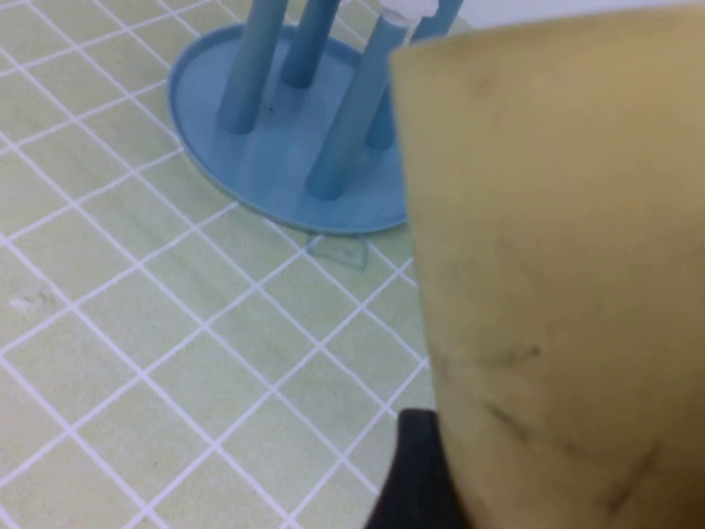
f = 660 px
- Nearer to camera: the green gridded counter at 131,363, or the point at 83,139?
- The green gridded counter at 131,363
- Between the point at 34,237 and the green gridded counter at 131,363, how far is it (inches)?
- 3 inches
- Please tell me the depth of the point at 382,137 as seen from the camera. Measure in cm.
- 42 centimetres
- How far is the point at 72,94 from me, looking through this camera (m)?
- 0.37 metres
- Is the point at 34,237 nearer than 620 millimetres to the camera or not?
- Yes
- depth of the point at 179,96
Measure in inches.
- 15 inches
